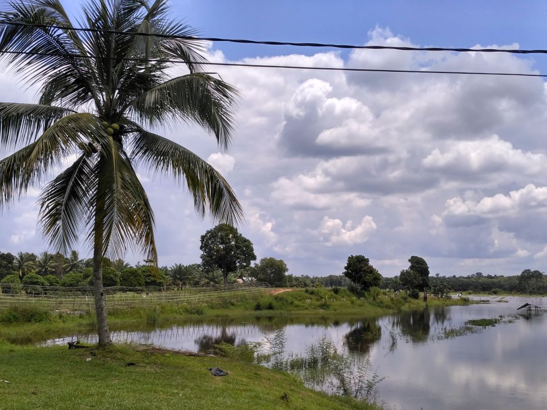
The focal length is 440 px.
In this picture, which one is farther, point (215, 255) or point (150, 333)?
point (215, 255)

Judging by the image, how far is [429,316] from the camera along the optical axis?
4099 centimetres

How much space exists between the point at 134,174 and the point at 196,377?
13.6ft

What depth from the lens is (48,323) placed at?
2002 centimetres

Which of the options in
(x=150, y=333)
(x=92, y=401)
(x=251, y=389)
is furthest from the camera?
(x=150, y=333)

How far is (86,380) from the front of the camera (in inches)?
280

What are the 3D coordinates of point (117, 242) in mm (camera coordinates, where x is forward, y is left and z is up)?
(7089, 2547, -606)

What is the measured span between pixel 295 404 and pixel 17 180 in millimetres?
6445

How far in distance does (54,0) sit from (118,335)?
547 inches

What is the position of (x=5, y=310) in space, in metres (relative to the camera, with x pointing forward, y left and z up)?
(19.01, 11.77, -4.65)

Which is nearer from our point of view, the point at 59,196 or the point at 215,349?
the point at 59,196

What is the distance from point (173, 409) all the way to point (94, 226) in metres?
3.61

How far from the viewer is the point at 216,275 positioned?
6181 cm

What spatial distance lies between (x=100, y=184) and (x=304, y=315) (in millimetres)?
30622

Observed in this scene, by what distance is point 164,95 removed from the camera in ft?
29.9

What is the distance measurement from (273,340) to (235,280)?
145 feet

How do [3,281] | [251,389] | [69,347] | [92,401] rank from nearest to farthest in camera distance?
[92,401] → [251,389] → [69,347] → [3,281]

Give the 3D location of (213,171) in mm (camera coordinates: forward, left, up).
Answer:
(9280, 1275, 701)

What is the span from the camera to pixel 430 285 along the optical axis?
236ft

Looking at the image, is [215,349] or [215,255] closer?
[215,349]

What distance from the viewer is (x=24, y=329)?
17.9 meters

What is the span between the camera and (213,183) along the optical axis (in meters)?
9.26

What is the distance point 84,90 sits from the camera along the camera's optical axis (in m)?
9.94
